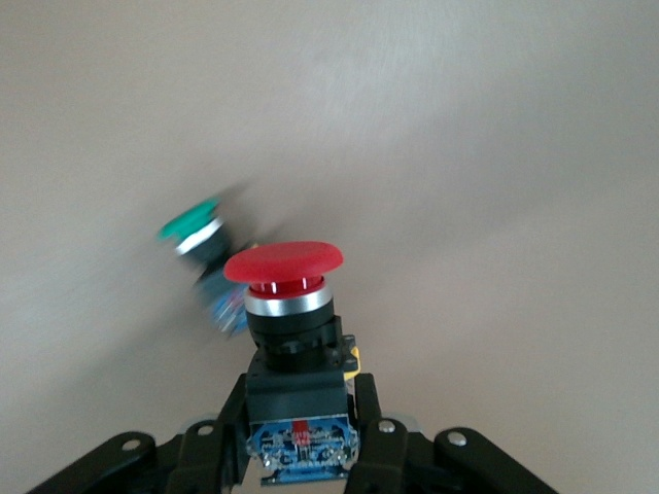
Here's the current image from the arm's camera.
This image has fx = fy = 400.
### the depth at the red button at column 288, row 298? Tell me briefly.
Approximately 133 millimetres.

### Let me know the depth of pixel column 391, row 385. Tell me briefly.
Maybe 307 millimetres.

### Distance of pixel column 405, row 450 from the lens? Answer in a sentence.
It's 106 millimetres away.

### I'm wondering how far the red button at column 288, row 298 is from pixel column 154, row 251. Tell me briefly.
176 millimetres or so.

### How far off is pixel column 154, row 251 from whoever took this picture? Tell me briefly.
Roughly 272 millimetres from the viewpoint.

### What depth would a depth sensor at the camera report for pixel column 374, row 29? Answer in a sentence.
The depth is 243 millimetres.

